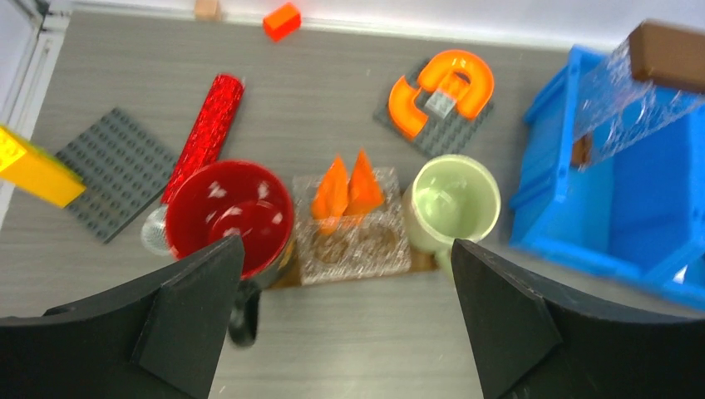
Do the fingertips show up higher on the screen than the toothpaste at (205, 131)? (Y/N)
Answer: N
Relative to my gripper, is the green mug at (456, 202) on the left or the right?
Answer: right
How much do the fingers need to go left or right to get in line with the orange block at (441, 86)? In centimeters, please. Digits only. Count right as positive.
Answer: 12.5
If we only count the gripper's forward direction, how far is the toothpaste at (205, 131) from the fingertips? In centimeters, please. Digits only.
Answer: 25.9
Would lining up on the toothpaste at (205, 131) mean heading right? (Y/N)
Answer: N
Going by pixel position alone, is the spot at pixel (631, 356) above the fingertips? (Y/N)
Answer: N
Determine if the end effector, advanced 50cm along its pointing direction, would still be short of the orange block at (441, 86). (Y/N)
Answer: N
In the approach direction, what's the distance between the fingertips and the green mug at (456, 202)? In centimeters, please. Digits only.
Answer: 18.2
